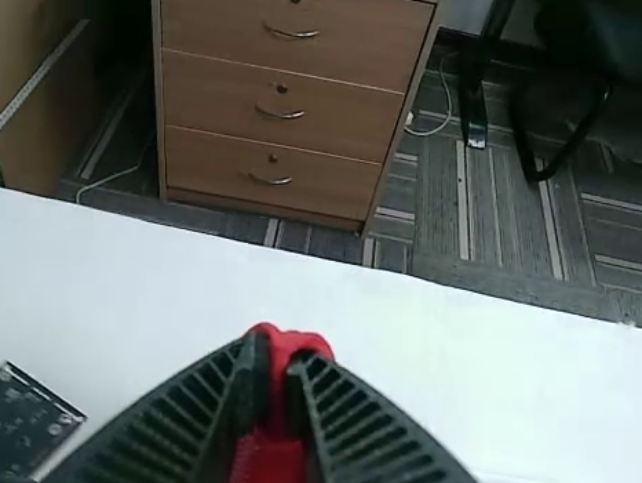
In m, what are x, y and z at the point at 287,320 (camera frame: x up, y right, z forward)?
(-0.061, -0.026, 0.474)

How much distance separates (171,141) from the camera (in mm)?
1534

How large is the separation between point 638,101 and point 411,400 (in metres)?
1.96

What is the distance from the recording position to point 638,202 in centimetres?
184.6

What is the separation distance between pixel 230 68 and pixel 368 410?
1353 millimetres

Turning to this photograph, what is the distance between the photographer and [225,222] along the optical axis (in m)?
1.56

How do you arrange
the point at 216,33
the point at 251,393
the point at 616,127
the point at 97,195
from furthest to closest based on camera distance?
the point at 616,127
the point at 97,195
the point at 216,33
the point at 251,393

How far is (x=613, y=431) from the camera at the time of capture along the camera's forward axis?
453 mm

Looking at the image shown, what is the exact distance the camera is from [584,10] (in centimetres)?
174.9

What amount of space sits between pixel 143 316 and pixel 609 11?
1.72 metres

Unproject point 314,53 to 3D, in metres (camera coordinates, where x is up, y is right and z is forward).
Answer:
(0.400, -0.014, 1.340)

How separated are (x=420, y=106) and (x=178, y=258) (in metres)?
1.64

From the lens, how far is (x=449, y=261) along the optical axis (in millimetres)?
1574

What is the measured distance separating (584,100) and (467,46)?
17.32 inches

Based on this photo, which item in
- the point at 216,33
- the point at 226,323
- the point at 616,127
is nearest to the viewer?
the point at 226,323

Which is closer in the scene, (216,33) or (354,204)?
(216,33)

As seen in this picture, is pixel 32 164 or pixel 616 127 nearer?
pixel 32 164

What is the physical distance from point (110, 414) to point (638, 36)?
1718mm

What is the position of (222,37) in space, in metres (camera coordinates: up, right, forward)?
(0.431, -0.209, 1.333)

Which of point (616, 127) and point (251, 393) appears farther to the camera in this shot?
point (616, 127)

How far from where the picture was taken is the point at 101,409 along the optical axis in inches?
15.91

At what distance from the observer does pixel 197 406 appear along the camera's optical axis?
107 millimetres

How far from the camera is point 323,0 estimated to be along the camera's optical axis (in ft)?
4.13
